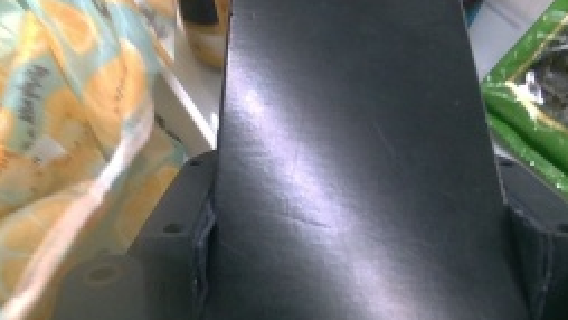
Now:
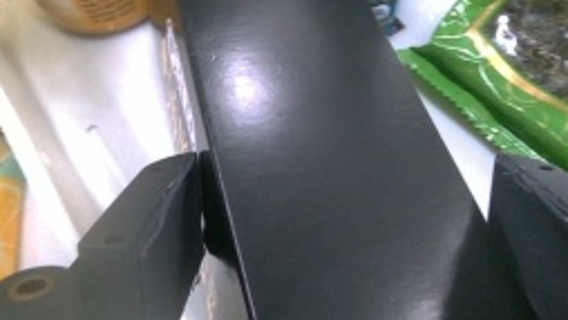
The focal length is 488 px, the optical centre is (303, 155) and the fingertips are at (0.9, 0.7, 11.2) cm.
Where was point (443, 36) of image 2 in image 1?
[489, 86]
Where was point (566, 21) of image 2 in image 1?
out of view
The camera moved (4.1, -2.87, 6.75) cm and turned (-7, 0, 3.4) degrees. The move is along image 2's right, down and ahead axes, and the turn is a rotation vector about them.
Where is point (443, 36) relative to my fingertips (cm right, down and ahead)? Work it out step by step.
Match in image 1: (489, 86)
Lens distortion: small
Corrected for the turn = (489, 86) rotated by (7, 0, -3.4) degrees = (488, 12)
Shift in x = 488 − 443 = 45 px
Pixels from centre = 488 − 303 = 185 px
Depth = (focal length × move right − pixels from centre × move ahead) / shift = (488 × 4.1 − 185 × 6.75) / 45 = (2000.8 − 1248.75) / 45 = 752.05 / 45 = 16.7 cm
Right of the camera = (x − centre x) × depth / focal length = (443 − 303) × 16.7 / 488 = 4.8 cm
Down from the camera = (y − centre y) × depth / focal length = (36 − 155) × 16.7 / 488 = -4.1 cm
From the fingertips = (right, down, depth) − fingertips = (4.8, -4.1, 16.7) − (0.9, 0.7, 11.2) = (3.9, -4.8, 5.5) cm
Between the fingers? no
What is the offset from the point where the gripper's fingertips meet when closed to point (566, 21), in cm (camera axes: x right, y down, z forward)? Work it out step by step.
Match in image 1: out of view, so can't triangulate
Depth by eye ≈ 15.1 cm
Right of the camera = (x − centre x) × depth / focal length = (566 − 303) × 15.1 / 488 = 8.1 cm
Down from the camera = (y − centre y) × depth / focal length = (21 − 155) × 15.1 / 488 = -4.1 cm
From the fingertips = (right, down, depth) − fingertips = (8.1, -4.1, 15.1) − (0.9, 0.7, 11.2) = (7.2, -4.8, 3.9) cm
Between the fingers? no
